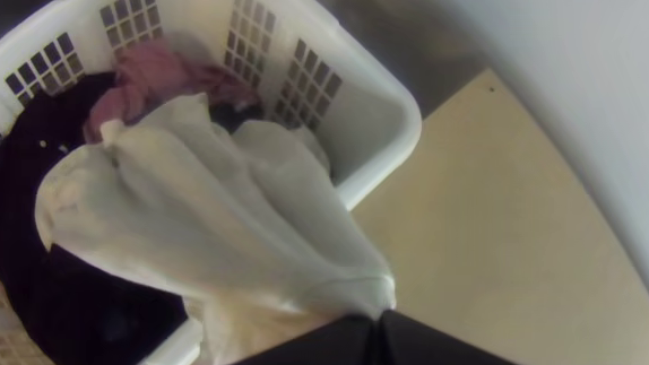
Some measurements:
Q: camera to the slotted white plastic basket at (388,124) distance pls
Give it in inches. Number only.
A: 15.3
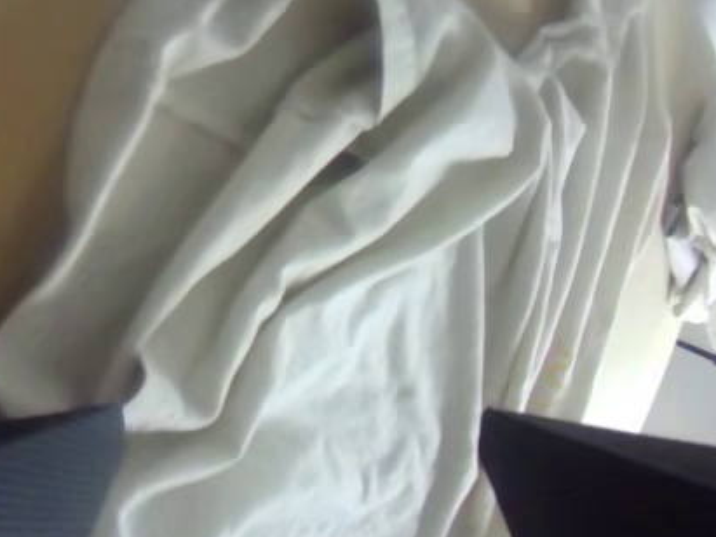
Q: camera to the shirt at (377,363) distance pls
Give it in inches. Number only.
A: 12.2
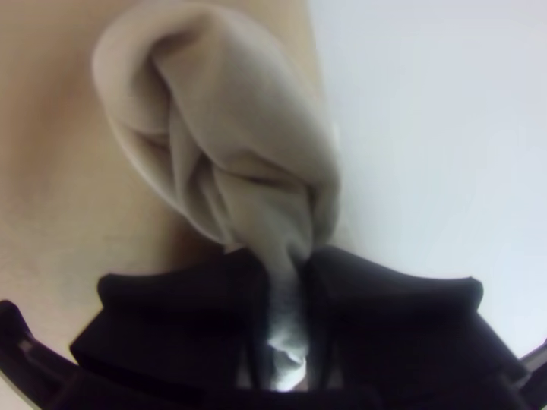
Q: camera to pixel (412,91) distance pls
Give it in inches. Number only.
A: 16.4
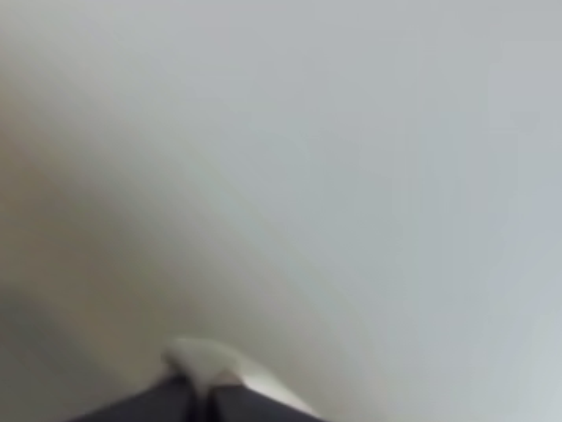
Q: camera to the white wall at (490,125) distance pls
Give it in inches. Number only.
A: 6.7
